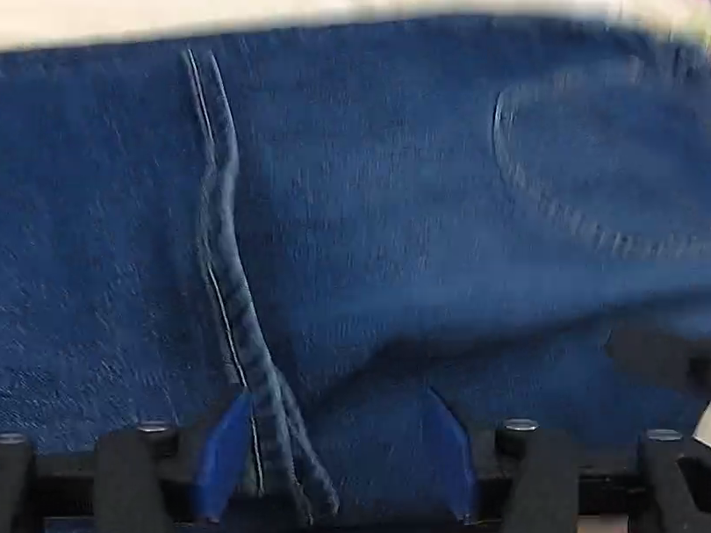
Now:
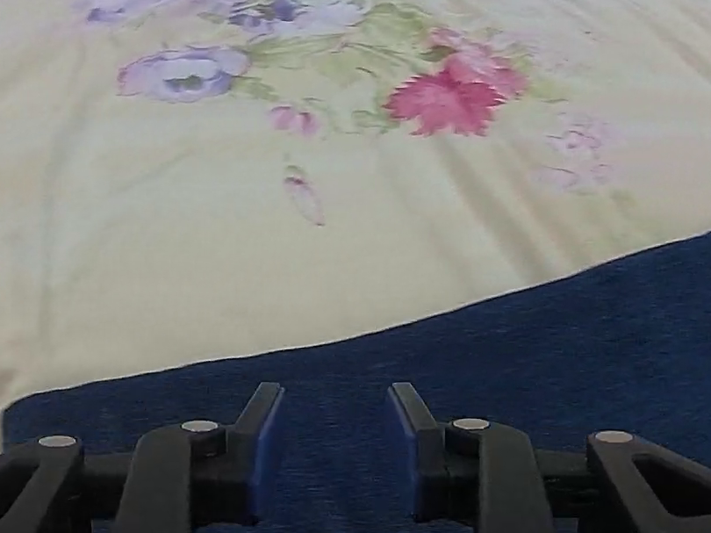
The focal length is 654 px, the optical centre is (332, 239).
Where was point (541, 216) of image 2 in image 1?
out of view
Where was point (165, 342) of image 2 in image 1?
[78, 20]
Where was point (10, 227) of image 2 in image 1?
out of view
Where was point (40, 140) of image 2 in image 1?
out of view
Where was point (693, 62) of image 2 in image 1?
out of view
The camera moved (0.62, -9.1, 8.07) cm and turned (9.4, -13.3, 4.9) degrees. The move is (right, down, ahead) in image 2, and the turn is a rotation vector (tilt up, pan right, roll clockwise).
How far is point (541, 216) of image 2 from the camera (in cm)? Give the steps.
In image 1: out of view, so can't triangulate
Estimated depth ~ 31.7 cm
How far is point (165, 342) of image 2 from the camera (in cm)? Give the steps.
In image 1: (78, 20)
Lens distortion: too large to triangulate
Estimated depth ~ 25.3 cm
